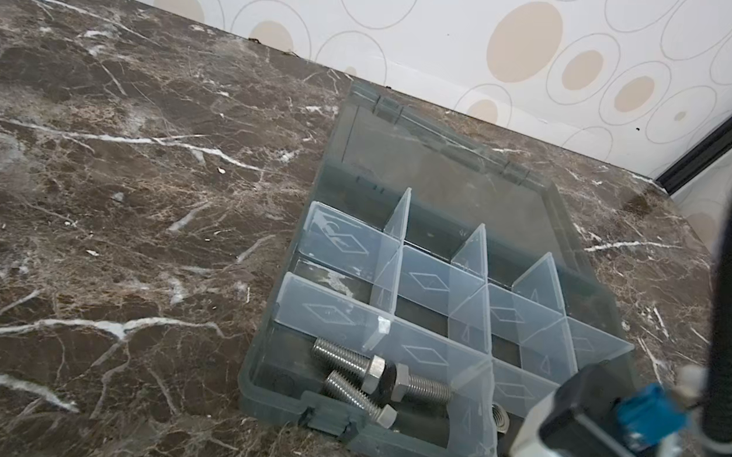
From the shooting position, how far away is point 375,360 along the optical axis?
0.854ft

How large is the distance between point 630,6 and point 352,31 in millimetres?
379

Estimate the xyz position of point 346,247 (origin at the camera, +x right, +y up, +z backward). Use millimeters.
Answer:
(-15, -14, -307)

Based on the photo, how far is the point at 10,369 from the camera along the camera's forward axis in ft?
0.670

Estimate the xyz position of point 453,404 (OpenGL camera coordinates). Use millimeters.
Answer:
(63, -120, -278)

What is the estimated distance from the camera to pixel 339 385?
25.1cm

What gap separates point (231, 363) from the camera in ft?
0.820

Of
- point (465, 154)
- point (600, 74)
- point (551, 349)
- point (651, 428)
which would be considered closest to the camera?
point (651, 428)

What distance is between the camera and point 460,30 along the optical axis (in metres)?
0.561

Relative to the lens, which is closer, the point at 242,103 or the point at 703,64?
the point at 242,103

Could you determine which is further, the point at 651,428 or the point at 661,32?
the point at 661,32

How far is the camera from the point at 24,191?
0.883 ft

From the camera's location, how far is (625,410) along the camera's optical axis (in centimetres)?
13.9

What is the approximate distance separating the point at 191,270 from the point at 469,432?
21.6 cm

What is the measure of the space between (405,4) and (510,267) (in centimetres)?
35.1

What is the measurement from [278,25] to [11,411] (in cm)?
47.6

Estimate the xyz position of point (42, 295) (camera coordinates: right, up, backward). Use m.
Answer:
(-0.196, -0.038, -0.233)

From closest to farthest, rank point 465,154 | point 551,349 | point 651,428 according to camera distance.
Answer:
1. point 651,428
2. point 551,349
3. point 465,154

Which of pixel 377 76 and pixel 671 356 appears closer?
pixel 671 356

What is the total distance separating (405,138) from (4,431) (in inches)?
16.83

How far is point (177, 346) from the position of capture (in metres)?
0.244

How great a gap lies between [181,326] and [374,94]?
14.14 inches

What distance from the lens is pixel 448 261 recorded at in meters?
0.383
